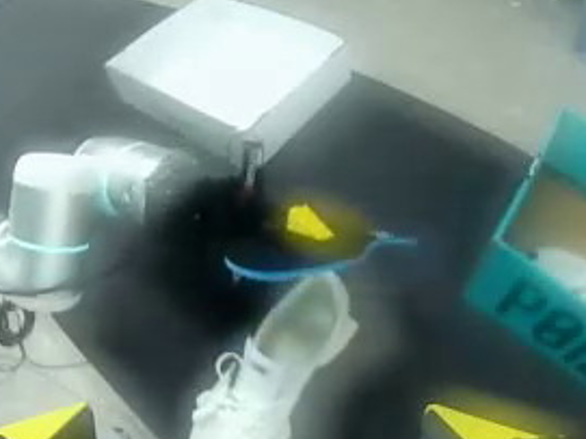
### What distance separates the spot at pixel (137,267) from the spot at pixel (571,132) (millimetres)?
Best guess: 701 millimetres.

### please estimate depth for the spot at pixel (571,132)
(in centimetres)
59.1 centimetres from the camera.

